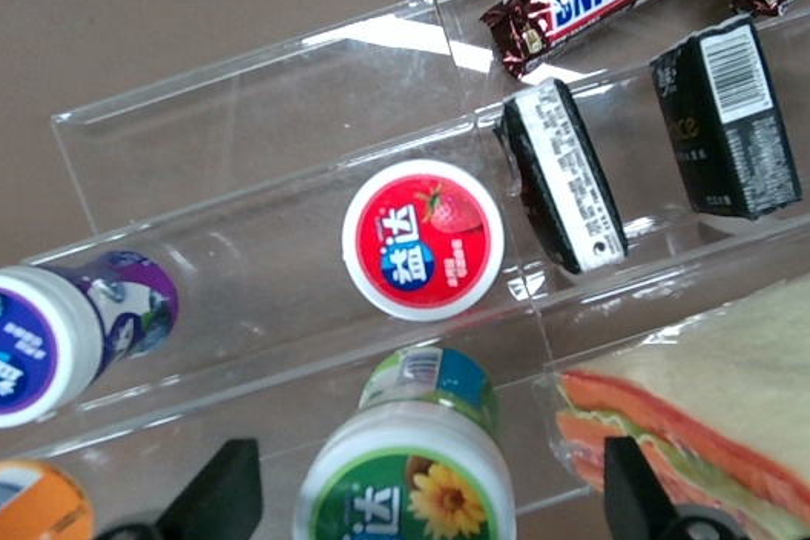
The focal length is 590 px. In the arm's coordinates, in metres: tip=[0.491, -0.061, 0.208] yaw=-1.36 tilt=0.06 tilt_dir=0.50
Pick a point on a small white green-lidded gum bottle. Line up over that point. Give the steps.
Small white green-lidded gum bottle: pixel (405, 503)
Where the gripper would land: (437, 443)
Gap right in the picture ≈ -0.007 m
Gap up in the picture ≈ -0.010 m
Picture right, in the arm's axes = (cos(yaw), sin(yaw)) = (cos(-1.36), sin(-1.36)) = (0.209, -0.978)
Picture up, in the arm's axes = (-sin(yaw), cos(yaw)) = (0.978, 0.209)
Move = gap right · picture right + gap up · picture up = -0.007 · (0.209, -0.978) + (-0.010) · (0.978, 0.209) = (-0.011, 0.005) m
Target = tip + move = (0.491, -0.061) + (-0.011, 0.005) = (0.480, -0.056) m
Distance to move = √((-0.011)² + 0.005²) = 0.012 m
Already lined up (within 0.02 m)? 0.012 < 0.02, so yes
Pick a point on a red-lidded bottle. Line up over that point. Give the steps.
Red-lidded bottle: pixel (425, 240)
Where the gripper would land: (437, 443)
Gap right in the picture ≈ -0.008 m
Gap up in the picture ≈ 0.051 m
Picture right, in the arm's axes = (cos(yaw), sin(yaw)) = (cos(-1.36), sin(-1.36)) = (0.209, -0.978)
Picture up, in the arm's axes = (-sin(yaw), cos(yaw)) = (0.978, 0.209)
Move = gap right · picture right + gap up · picture up = -0.008 · (0.209, -0.978) + 0.051 · (0.978, 0.209) = (0.048, 0.018) m
Target = tip + move = (0.491, -0.061) + (0.048, 0.018) = (0.539, -0.043) m
Distance to move = √(0.048² + 0.018²) = 0.051 m
Already lined up (within 0.02 m)? 0.051 ≥ 0.02, so no
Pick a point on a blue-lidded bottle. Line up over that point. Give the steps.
Blue-lidded bottle: pixel (39, 339)
Where the gripper would land: (437, 443)
Gap right in the picture ≈ -0.140 m
Gap up in the picture ≈ 0.018 m
Picture right, in the arm's axes = (cos(yaw), sin(yaw)) = (cos(-1.36), sin(-1.36)) = (0.209, -0.978)
Picture up, in the arm's axes = (-sin(yaw), cos(yaw)) = (0.978, 0.209)
Move = gap right · picture right + gap up · picture up = -0.140 · (0.209, -0.978) + 0.018 · (0.978, 0.209) = (-0.012, 0.141) m
Target = tip + move = (0.491, -0.061) + (-0.012, 0.141) = (0.479, 0.080) m
Distance to move = √((-0.012)² + 0.141²) = 0.142 m
Already lined up (within 0.02 m)? 0.142 ≥ 0.02, so no
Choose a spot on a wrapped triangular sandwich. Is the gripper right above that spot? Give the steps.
Wrapped triangular sandwich: pixel (775, 387)
Where the gripper would land: (437, 443)
Gap right in the picture ≈ 0.090 m
Gap up in the picture ≈ 0.013 m
Picture right, in the arm's axes = (cos(yaw), sin(yaw)) = (cos(-1.36), sin(-1.36)) = (0.209, -0.978)
Picture up, in the arm's axes = (-sin(yaw), cos(yaw)) = (0.978, 0.209)
Move = gap right · picture right + gap up · picture up = 0.090 · (0.209, -0.978) + 0.013 · (0.978, 0.209) = (0.032, -0.085) m
Target = tip + move = (0.491, -0.061) + (0.032, -0.085) = (0.523, -0.146) m
Distance to move = √(0.032² + (-0.085)²) = 0.091 m
Lined up (within 0.02 m)? 0.091 ≥ 0.02, so no
